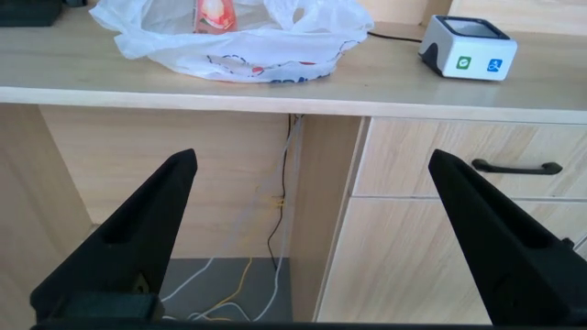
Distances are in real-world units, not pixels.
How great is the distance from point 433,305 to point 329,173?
1.412ft

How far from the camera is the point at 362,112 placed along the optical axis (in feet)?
1.216

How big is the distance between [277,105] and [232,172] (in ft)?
2.182

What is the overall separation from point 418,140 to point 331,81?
143 millimetres

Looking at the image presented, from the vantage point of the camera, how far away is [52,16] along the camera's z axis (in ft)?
1.736

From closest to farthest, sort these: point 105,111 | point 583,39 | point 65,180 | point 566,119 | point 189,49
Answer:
1. point 189,49
2. point 566,119
3. point 583,39
4. point 105,111
5. point 65,180

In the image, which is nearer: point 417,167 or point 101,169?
point 417,167

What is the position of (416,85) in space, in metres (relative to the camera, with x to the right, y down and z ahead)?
(0.172, -0.120, 0.410)

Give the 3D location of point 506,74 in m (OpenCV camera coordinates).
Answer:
(0.320, -0.147, 0.440)

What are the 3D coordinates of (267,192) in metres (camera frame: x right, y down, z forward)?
(-0.087, 0.068, 1.046)

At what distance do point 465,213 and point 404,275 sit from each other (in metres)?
0.567

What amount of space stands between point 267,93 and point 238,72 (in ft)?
0.158

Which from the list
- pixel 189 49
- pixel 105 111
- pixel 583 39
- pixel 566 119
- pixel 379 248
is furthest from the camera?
pixel 105 111

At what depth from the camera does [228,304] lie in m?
1.122

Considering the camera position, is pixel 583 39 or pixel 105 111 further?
pixel 105 111

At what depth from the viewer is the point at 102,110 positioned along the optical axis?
84.6 cm

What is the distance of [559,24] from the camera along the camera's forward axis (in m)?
0.727

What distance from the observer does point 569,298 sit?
6.7 cm

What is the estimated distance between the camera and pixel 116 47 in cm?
46.1

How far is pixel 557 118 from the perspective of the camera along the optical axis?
39.4 cm

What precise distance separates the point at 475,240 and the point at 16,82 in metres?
0.468

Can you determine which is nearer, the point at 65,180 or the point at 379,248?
the point at 379,248

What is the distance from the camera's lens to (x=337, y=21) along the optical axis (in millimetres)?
432
